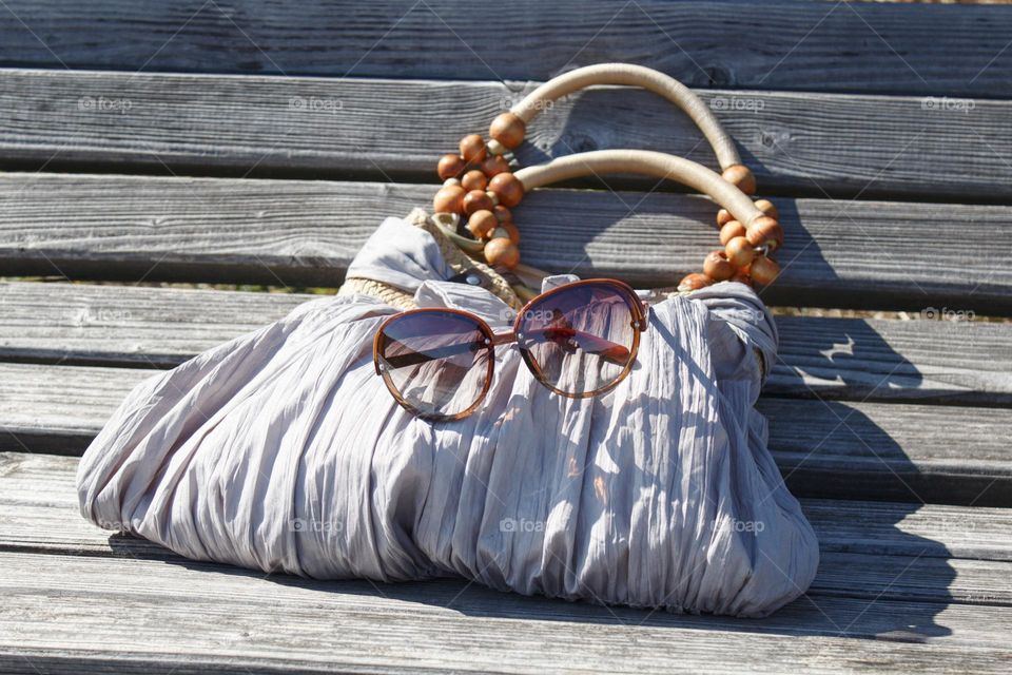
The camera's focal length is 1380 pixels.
**What is the real-world size of the beaded handle at (737, 207) at its longest?
(a) 4.4 inches
(b) 8.3 inches
(c) 2.3 inches**
b

**What is the real-world size of the sunglasses at (541, 331) at its longest?
(a) 2.2 inches
(b) 3.4 inches
(c) 5.2 inches**
c

**What is the real-world size of the rope-wrapped handle at (508, 187) at its longest?
(a) 4.8 inches
(b) 25.4 inches
(c) 14.6 inches
(d) 8.4 inches**
d

**Depth estimate for the beaded handle at (737, 207), please.
(a) 33.4 inches
(b) 85.2 inches
(c) 53.3 inches**
a

**Measure the width of the sunglasses left lens at (435, 362) from the image.
(a) 1.1 inches
(b) 2.3 inches**
b

**how wide would u say the tinted lens at (580, 338) is
(a) 1.2 inches
(b) 0.7 inches
(c) 4.0 inches
(d) 2.2 inches**
d

